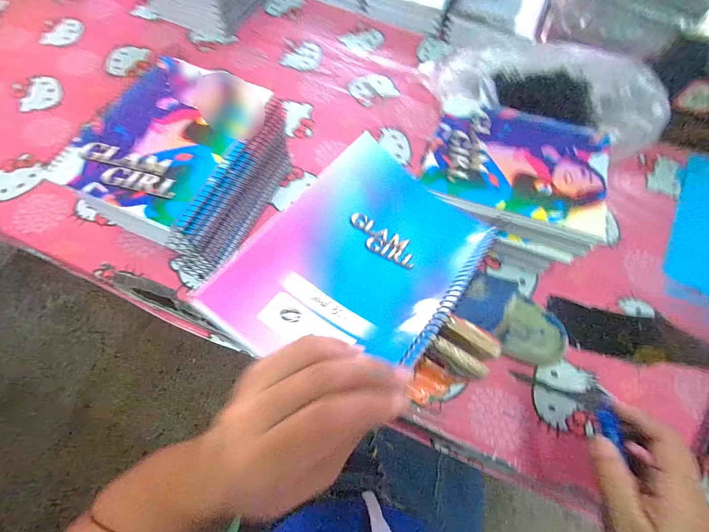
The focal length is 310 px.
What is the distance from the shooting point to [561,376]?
360mm

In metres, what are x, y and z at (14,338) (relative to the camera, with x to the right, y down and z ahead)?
(-1.346, 0.286, 1.246)

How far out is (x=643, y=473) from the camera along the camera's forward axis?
0.219 metres

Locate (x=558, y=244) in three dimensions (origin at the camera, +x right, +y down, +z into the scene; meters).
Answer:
(0.232, -0.024, 0.353)

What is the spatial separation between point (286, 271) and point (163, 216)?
154 millimetres

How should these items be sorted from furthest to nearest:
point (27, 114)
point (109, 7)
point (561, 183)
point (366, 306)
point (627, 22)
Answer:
point (627, 22) > point (109, 7) > point (27, 114) > point (561, 183) > point (366, 306)

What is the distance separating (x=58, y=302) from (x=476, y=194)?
1594 mm

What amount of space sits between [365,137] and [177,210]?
7.43 inches

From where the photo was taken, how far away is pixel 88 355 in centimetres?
125.3

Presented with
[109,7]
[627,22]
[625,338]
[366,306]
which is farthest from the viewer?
[627,22]

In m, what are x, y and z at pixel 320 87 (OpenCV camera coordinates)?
(-0.058, -0.308, 0.541)

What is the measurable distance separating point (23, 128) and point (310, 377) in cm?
64.5

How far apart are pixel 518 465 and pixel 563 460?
5.0 centimetres

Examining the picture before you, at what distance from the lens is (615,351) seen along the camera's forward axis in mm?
389

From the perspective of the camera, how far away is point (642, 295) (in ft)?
1.339

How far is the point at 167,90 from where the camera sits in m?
0.358

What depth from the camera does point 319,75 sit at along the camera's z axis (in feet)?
1.824

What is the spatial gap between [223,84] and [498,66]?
1.456 ft

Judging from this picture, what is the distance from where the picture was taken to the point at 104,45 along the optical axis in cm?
57.7

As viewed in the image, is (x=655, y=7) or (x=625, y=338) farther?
(x=655, y=7)

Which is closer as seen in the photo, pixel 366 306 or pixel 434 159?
pixel 366 306

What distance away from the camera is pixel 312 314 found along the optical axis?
215 millimetres

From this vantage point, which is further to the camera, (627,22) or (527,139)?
(627,22)
